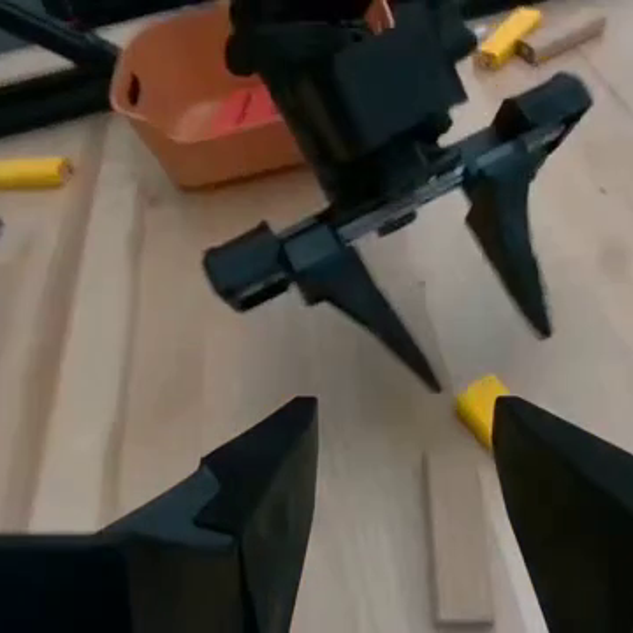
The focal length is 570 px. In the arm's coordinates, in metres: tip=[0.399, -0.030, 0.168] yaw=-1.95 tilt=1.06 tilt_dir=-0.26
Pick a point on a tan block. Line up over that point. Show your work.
Tan block: pixel (458, 561)
Where the gripper would land: (467, 615)
Offset right in the image: about -0.001 m
Offset up in the image: about 0.020 m
Image right, in the arm's axes = (cos(yaw), sin(yaw)) = (cos(-1.95), sin(-1.95)) = (-0.370, -0.929)
Image up, in the arm's axes = (-sin(yaw), cos(yaw)) = (0.929, -0.370)
Move = offset right * image right + offset up * image up = -0.001 * (-0.370, -0.929) + 0.020 * (0.929, -0.370) = (0.019, -0.006) m
Target = tip + move = (0.399, -0.030) + (0.019, -0.006) = (0.418, -0.036) m
Length of the move = sqrt(0.019^2 + (-0.006)^2) = 0.01992 m
Already lined up (within 0.02 m)? 0.01992 < 0.02, so yes
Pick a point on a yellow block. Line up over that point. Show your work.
Yellow block: pixel (480, 401)
Where the gripper would land: (467, 615)
Offset right in the image: about 0.018 m
Offset up in the image: about 0.093 m
Image right, in the arm's axes = (cos(yaw), sin(yaw)) = (cos(-1.95), sin(-1.95)) = (-0.370, -0.929)
Image up, in the arm's axes = (-sin(yaw), cos(yaw)) = (0.929, -0.370)
Move = offset right * image right + offset up * image up = 0.018 * (-0.370, -0.929) + 0.093 * (0.929, -0.370) = (0.080, -0.051) m
Target = tip + move = (0.399, -0.030) + (0.080, -0.051) = (0.479, -0.081) m
Length of the move = sqrt(0.080^2 + (-0.051)^2) = 0.095 m
Already lined up (within 0.02 m)? 0.095 >= 0.02, so no
